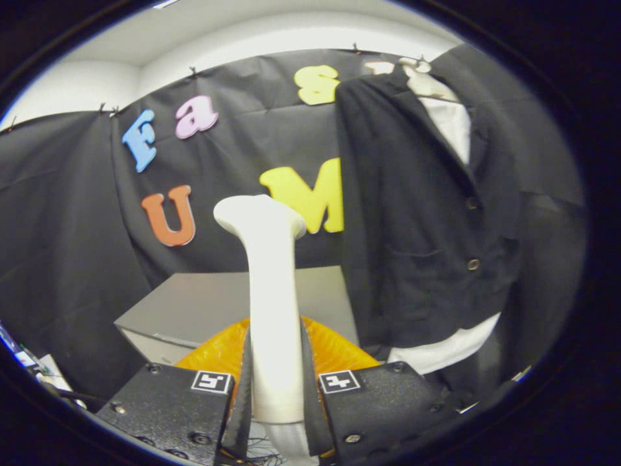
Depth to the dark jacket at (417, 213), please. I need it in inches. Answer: Roughly 11.3 in
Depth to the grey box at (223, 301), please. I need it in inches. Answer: Roughly 16.5 in
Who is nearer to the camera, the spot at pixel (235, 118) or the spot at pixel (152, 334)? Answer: The spot at pixel (152, 334)
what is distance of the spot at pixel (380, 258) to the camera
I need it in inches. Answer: Roughly 13.4 in
